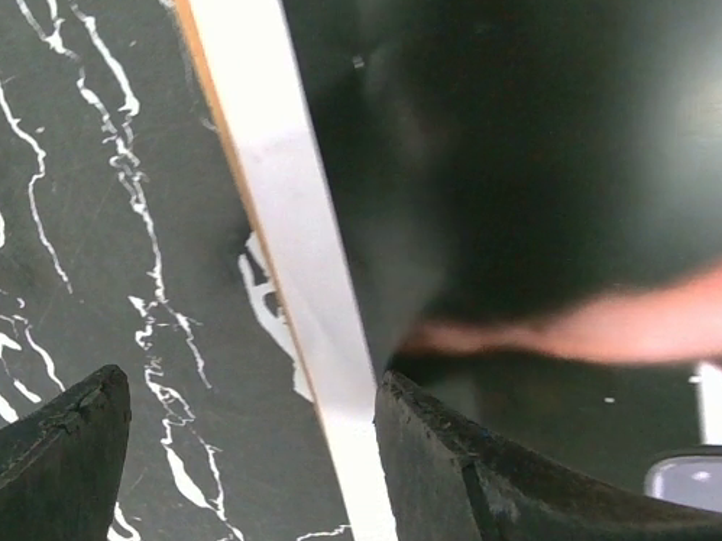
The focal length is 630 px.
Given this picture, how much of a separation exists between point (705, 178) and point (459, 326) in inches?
2.02

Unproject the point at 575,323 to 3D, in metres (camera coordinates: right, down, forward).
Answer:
(0.042, 0.011, 0.131)

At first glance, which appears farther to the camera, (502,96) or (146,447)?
(146,447)

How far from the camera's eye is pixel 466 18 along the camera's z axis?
109 millimetres

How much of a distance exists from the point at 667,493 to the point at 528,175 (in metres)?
0.080

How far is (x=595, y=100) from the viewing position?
0.363 feet

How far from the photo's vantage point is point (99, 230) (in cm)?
15.7

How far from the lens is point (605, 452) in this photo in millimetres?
145

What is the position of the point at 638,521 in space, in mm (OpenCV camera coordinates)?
(27, 24, 64)

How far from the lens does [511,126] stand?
11.6 cm

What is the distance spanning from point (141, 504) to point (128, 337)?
8.0 centimetres

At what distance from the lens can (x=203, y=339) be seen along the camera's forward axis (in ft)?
0.543

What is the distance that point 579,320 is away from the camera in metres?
0.131

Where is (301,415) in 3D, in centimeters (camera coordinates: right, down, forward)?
(-1.6, 4.0, 16.9)

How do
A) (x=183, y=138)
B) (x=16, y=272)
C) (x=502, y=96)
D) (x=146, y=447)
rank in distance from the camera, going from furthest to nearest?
1. (x=146, y=447)
2. (x=16, y=272)
3. (x=183, y=138)
4. (x=502, y=96)

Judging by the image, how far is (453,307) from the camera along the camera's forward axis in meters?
0.137

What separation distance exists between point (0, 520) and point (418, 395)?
0.261 feet

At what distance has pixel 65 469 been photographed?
9.3 centimetres

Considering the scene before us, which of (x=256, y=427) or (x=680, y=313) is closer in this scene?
(x=680, y=313)

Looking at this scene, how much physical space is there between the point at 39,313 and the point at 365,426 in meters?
0.104

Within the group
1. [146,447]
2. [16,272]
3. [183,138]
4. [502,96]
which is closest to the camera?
[502,96]

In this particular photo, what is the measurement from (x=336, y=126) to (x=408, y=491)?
7.1 cm

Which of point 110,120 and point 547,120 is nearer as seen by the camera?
point 547,120
